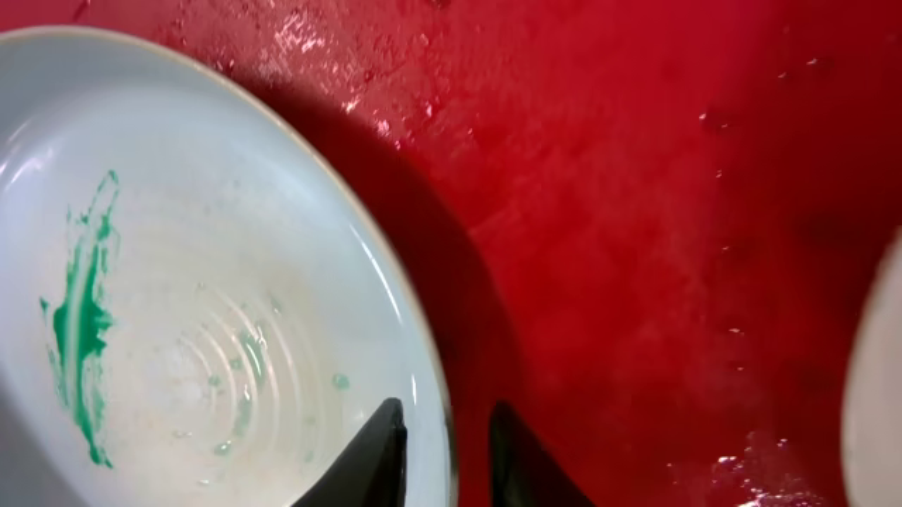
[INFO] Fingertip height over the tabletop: 20 millimetres.
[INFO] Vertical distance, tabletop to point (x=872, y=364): 15 millimetres.
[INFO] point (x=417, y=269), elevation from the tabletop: 0 millimetres.
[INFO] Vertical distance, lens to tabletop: 102 millimetres.
